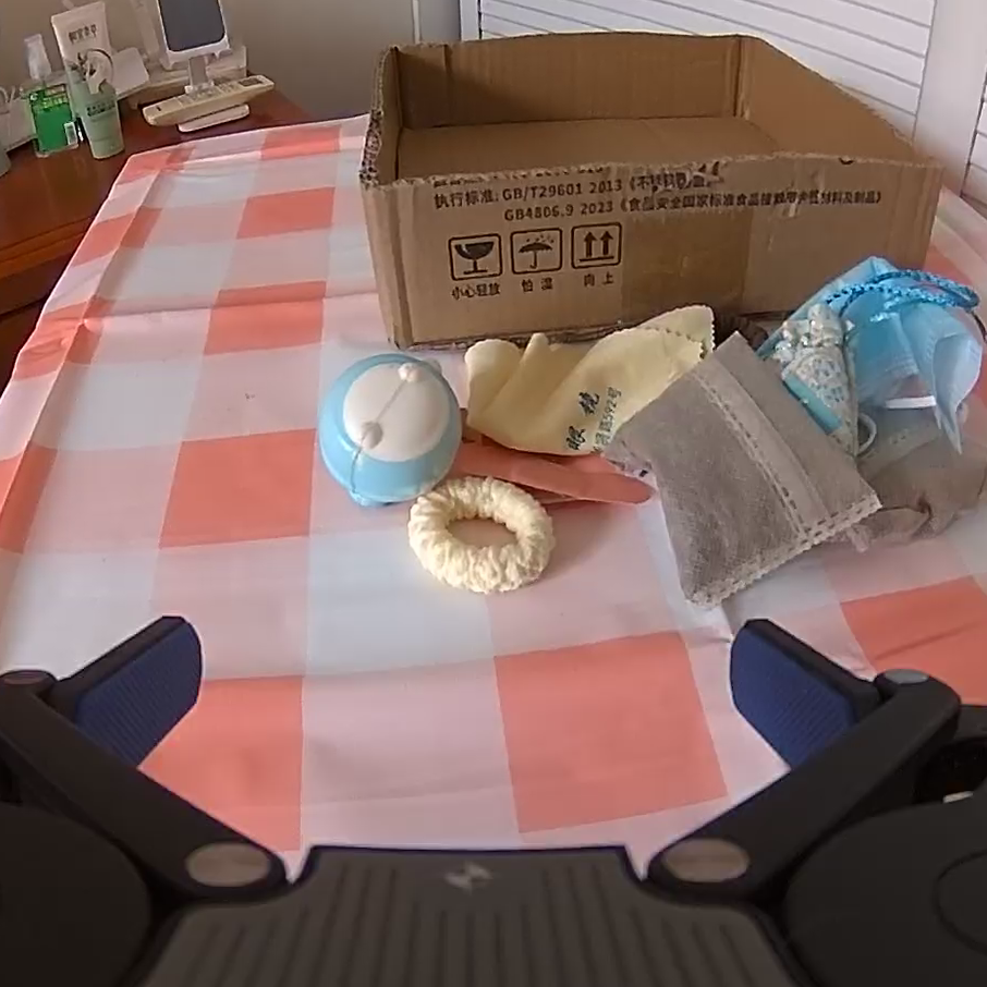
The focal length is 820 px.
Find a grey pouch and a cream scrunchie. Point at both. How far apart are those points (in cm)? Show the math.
Grey pouch: pixel (751, 480), depth ≈ 24.2 cm
Cream scrunchie: pixel (461, 564), depth ≈ 24.9 cm
Offset across the image ≈ 9.4 cm
Depth offset = 24.9 - 24.2 = 0.7 cm
Distance = √(offset across the image² + depth offset²) = √(9.4² + 0.7²) = 9.4 cm
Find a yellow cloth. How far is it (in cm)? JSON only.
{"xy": [551, 397], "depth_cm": 29.4}
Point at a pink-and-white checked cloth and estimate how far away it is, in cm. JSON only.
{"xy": [146, 471], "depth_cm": 30.1}
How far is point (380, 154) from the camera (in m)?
0.331
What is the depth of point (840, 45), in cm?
57.3
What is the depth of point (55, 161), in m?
0.729
